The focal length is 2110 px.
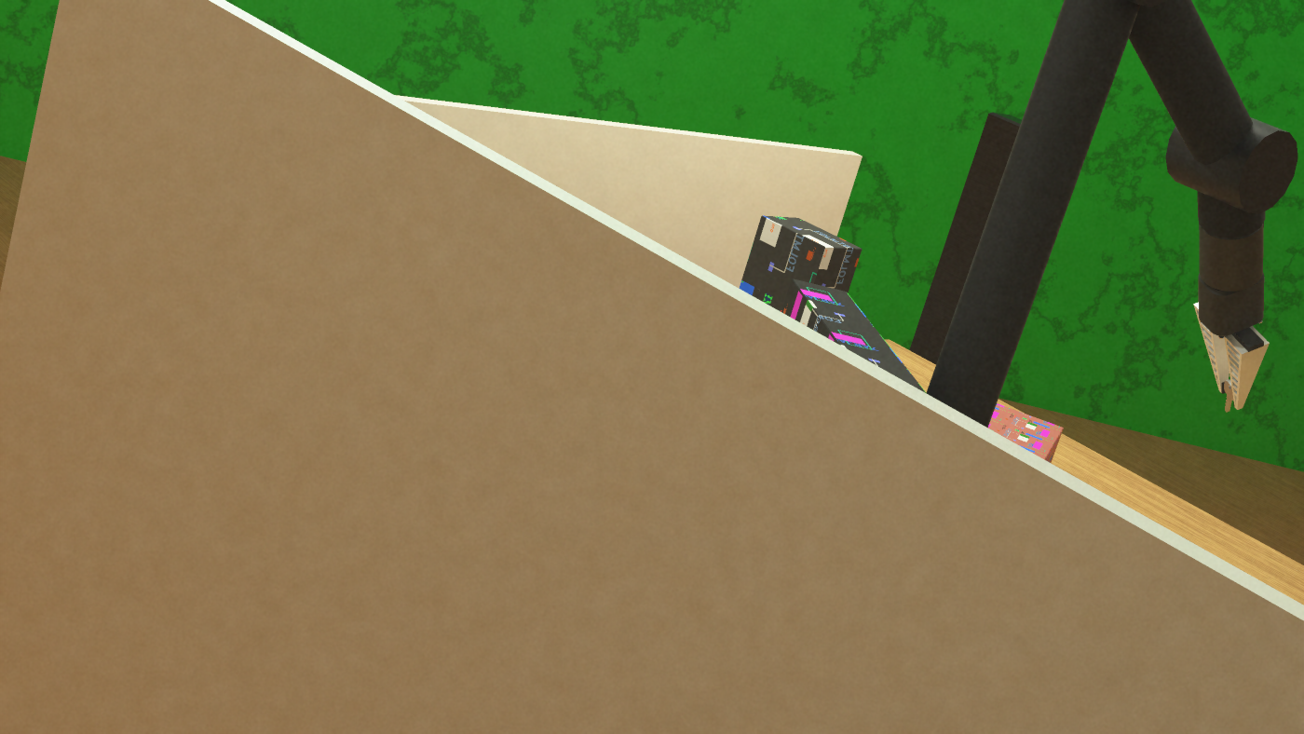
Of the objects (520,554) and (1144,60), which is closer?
(520,554)

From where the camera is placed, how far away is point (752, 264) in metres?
2.385

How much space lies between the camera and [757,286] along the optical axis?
238.0cm

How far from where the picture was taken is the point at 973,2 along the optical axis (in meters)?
5.079

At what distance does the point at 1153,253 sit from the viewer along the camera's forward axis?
5.340 m

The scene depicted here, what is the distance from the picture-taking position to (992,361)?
1819mm

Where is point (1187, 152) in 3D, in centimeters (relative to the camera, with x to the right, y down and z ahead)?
(48.3, -19.4, 190.5)

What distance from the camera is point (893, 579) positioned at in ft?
3.719

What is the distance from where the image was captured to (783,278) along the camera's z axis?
2.353 m

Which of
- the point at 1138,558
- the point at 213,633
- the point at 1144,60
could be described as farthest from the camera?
the point at 1144,60

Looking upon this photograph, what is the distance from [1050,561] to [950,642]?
0.079 metres

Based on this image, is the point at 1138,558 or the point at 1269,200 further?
the point at 1269,200

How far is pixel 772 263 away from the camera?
2364 millimetres

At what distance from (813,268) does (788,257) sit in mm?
38

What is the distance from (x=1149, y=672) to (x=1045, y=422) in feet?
4.418

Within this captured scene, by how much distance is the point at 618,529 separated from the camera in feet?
4.251

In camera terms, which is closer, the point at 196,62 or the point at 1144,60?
the point at 196,62

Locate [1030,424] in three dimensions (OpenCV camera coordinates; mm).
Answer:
(416, 63, 2319)

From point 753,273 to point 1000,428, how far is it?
13.05 inches

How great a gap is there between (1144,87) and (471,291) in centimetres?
407.0

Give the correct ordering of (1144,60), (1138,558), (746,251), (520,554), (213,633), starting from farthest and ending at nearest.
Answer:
(746,251) > (1144,60) > (213,633) > (520,554) > (1138,558)

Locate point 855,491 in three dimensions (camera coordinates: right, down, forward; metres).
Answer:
(0.111, 0.068, 1.154)

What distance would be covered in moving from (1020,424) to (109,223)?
1.031 m
